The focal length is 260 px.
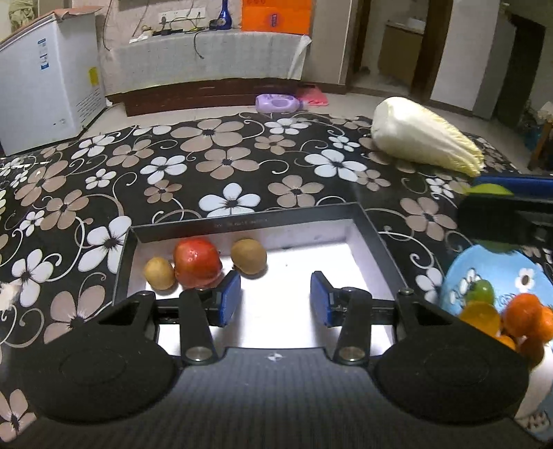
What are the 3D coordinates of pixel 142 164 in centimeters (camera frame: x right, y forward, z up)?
(-16.4, 28.5, 6.5)

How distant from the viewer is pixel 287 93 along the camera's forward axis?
60.54 inches

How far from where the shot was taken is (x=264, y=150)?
0.32 metres

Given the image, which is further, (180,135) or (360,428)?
(180,135)

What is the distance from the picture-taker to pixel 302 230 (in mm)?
196

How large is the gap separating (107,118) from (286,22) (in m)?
1.34

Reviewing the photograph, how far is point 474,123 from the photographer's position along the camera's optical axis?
2.14 meters

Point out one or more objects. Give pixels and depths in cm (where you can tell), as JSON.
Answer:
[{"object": "purple bottle", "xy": [277, 103], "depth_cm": 142.9}, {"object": "blue plate", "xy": [497, 273]}, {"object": "small green fruit", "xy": [482, 290], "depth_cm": 15.2}, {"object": "napa cabbage", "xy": [421, 140], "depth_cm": 28.7}, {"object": "white tray", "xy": [366, 224], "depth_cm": 18.0}, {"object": "red fruit", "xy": [196, 263], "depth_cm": 15.9}]

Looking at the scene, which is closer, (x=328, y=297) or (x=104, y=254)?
(x=328, y=297)

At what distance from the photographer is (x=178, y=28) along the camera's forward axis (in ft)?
4.50

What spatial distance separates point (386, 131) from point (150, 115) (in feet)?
5.22

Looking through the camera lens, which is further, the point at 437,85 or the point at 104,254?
the point at 437,85

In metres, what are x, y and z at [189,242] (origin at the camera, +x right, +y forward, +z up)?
(-0.057, 0.165, -0.017)

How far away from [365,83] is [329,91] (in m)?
0.80

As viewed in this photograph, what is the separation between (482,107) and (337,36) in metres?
2.19

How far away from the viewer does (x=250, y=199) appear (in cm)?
25.1

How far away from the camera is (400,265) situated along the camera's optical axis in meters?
0.20

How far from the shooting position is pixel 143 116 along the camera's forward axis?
4.705 ft
